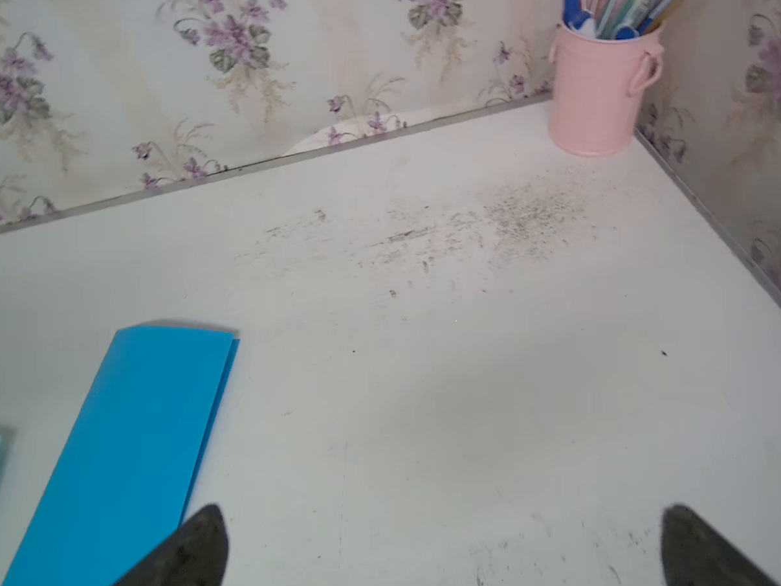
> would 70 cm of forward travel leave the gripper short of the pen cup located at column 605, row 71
nope
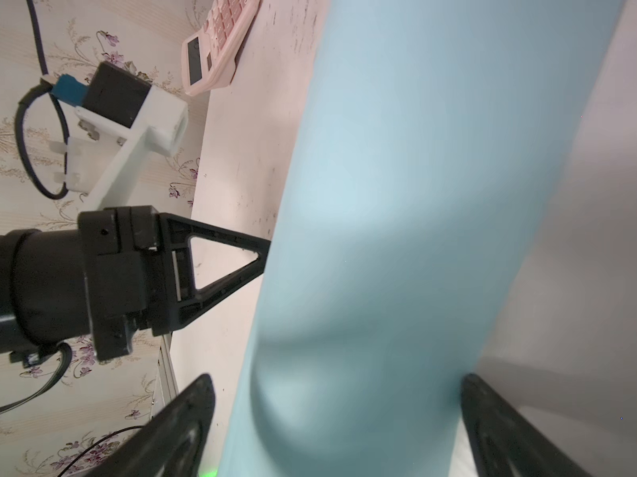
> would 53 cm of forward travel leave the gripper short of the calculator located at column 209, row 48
nope
